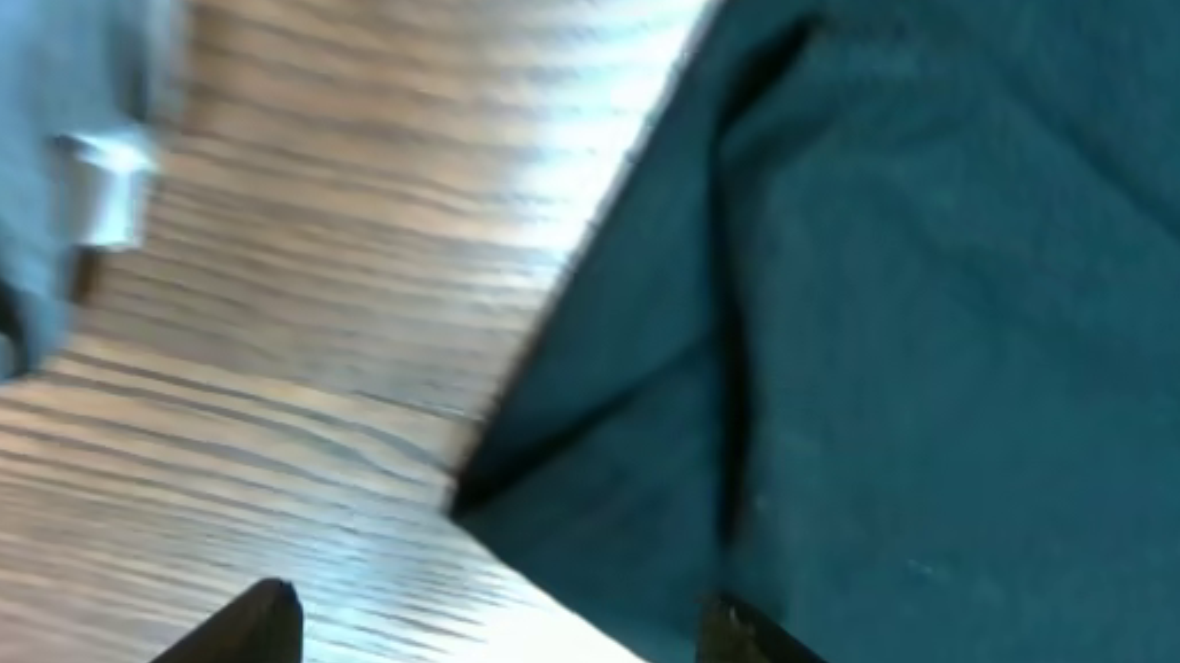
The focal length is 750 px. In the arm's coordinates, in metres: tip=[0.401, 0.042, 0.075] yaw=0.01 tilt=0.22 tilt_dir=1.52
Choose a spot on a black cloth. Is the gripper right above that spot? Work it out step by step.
Black cloth: at (864, 414)
Going straight down, the gripper lands at: (494, 418)
Offset right in the image ≈ 0.087 m
Offset up in the image ≈ 0.001 m
Image right, in the arm's axes = (cos(yaw), sin(yaw)) = (cos(0.01), sin(0.01)) = (1.000, 0.010)
Image up, in the arm's axes = (-sin(yaw), cos(yaw)) = (-0.010, 1.000)
Move = offset right × image right + offset up × image up = 0.087 × (1.000, 0.010) + 0.001 × (-0.010, 1.000) = (0.087, 0.002) m
Goal = tip + move = (0.401, 0.042) + (0.087, 0.002) = (0.488, 0.044) m
Length of the move = √(0.087² + 0.002²) = 0.087 m
Lined up (within 0.02 m)? 0.087 ≥ 0.02, so no
